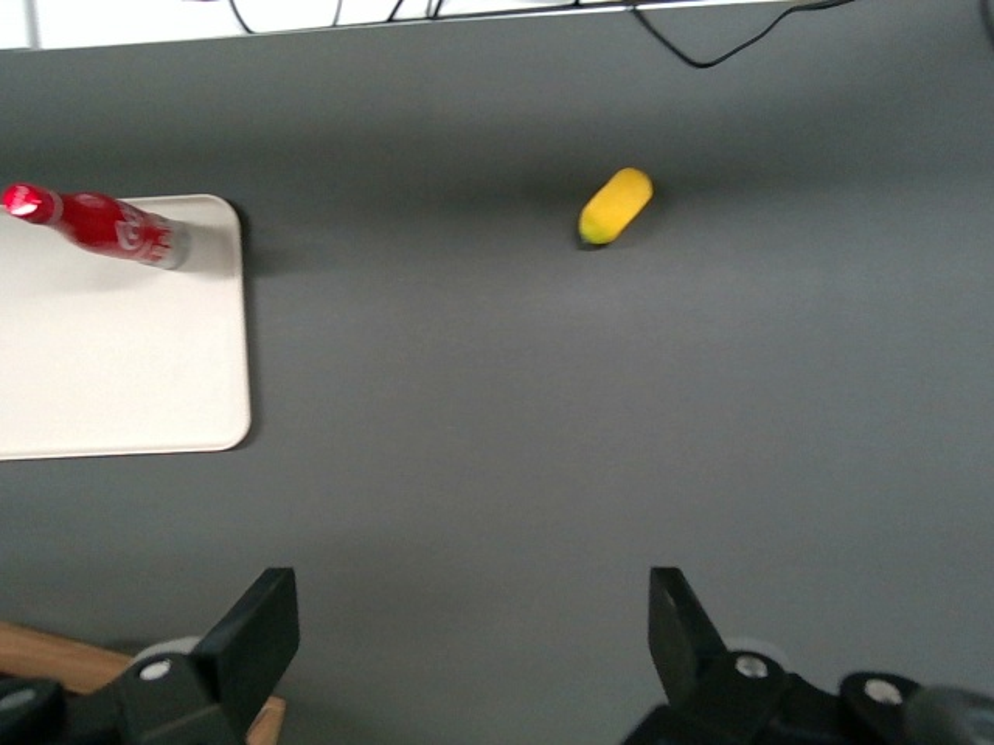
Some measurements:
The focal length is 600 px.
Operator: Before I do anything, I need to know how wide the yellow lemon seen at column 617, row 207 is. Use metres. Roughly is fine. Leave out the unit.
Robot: 0.04
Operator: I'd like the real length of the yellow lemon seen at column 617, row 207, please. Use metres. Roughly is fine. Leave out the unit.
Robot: 0.09
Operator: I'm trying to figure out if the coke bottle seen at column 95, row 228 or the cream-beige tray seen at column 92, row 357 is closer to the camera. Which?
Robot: coke bottle
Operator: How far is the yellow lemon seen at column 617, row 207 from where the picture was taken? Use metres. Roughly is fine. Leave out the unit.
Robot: 0.57
